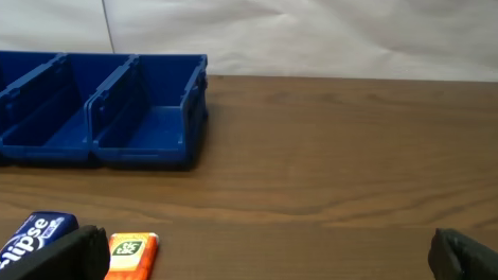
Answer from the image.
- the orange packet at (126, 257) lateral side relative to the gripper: left
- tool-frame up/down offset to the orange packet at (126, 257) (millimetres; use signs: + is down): 141
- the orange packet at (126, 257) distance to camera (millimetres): 263
